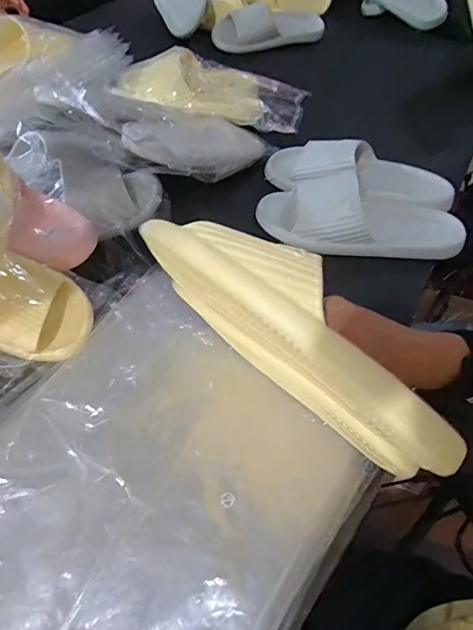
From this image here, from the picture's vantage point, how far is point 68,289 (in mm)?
489

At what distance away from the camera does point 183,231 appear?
29.0 centimetres

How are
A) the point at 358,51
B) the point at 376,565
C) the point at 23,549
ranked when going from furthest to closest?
the point at 358,51, the point at 376,565, the point at 23,549

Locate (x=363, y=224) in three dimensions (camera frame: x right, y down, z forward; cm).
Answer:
(16.4, -11.6, 58.7)

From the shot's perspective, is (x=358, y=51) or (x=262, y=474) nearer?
(x=262, y=474)

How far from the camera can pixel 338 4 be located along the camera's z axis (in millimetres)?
1168

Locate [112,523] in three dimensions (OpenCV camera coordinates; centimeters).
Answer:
(-10.4, 17.6, 36.7)

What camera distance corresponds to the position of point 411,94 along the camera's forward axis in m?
1.097

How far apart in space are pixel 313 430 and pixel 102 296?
0.276 meters

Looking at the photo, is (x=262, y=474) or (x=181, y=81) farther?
(x=181, y=81)

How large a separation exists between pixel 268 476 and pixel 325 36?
43.50 inches

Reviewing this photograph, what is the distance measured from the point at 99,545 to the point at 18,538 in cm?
6.5

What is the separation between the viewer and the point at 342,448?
1.320ft

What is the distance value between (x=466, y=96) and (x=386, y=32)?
34.1 centimetres

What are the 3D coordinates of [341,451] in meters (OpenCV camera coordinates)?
(0.095, 0.124, 0.401)

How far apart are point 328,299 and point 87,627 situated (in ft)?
1.034

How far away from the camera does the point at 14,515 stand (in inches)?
14.23

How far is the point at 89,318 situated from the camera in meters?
0.484

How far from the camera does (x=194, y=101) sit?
0.763 m

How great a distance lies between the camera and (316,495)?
0.386 metres

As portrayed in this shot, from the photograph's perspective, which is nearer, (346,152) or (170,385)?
(170,385)

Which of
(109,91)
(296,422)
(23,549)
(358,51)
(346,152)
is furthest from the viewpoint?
(358,51)

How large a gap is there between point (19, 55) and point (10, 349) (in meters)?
0.643
